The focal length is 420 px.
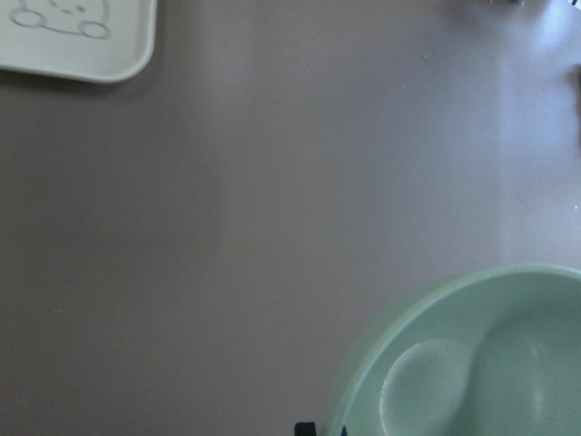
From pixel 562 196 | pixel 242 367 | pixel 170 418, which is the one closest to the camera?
pixel 170 418

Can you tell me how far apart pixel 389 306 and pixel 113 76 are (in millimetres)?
284

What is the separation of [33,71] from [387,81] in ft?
0.95

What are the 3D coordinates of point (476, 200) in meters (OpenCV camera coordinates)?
(0.189, -0.021, 0.432)

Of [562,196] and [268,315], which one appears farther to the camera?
[562,196]

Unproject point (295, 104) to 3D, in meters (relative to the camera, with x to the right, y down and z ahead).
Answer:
(0.004, -0.099, 0.358)

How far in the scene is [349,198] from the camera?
37.1cm

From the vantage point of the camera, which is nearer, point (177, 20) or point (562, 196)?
point (177, 20)

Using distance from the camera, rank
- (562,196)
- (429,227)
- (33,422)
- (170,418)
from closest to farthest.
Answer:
(33,422) < (170,418) < (429,227) < (562,196)

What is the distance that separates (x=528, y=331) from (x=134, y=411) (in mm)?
248

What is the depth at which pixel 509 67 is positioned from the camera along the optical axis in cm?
47.2

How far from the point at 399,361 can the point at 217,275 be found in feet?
0.53

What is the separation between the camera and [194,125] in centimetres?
32.1

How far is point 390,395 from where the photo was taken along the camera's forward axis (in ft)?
0.65

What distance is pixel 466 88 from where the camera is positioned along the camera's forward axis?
0.44 meters

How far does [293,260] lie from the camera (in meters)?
0.34

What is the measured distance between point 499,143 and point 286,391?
0.34 meters

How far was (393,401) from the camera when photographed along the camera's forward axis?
0.20 metres

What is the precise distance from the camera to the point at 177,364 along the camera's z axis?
0.30m

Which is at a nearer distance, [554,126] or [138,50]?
[138,50]

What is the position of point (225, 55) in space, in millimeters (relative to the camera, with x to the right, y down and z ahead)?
(-52, -131, 337)

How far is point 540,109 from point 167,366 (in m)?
0.48

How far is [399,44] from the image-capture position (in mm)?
410
